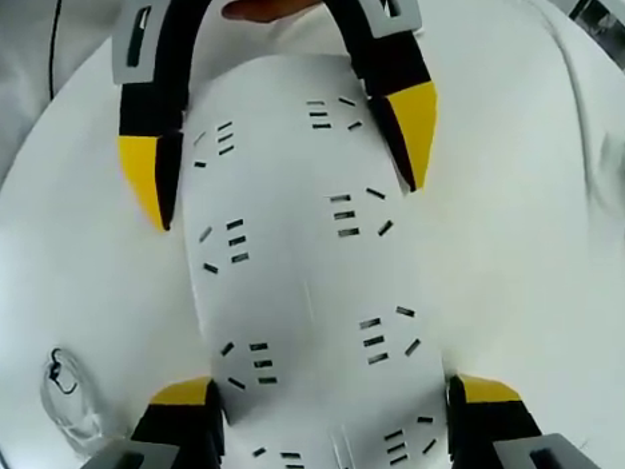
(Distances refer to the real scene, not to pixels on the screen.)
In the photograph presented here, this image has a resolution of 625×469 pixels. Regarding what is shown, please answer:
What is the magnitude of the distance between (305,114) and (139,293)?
12.2 cm

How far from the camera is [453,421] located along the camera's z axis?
0.07 m

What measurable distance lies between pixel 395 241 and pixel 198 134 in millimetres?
97

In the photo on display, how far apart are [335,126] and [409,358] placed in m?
0.10

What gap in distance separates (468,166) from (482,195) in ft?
0.06

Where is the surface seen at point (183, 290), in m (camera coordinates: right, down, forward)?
(-0.064, 0.026, 0.128)

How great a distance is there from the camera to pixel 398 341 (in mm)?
93

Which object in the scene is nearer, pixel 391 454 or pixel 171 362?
pixel 391 454

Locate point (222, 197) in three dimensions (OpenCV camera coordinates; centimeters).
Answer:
(-3.6, -1.5, 10.9)

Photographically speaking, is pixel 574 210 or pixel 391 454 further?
pixel 574 210

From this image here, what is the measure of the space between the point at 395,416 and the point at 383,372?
19 millimetres

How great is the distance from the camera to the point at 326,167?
10.8 centimetres

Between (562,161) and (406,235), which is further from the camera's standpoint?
(562,161)

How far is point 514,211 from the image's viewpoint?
122 millimetres

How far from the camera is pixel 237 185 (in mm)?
109

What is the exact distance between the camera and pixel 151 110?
0.09 metres

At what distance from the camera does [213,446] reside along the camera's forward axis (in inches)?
2.54

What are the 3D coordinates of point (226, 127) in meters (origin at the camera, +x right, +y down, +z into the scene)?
(-0.038, -0.047, 0.114)

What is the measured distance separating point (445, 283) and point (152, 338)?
0.15 metres

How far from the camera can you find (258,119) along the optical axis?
113mm

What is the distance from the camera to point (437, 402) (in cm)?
8.7
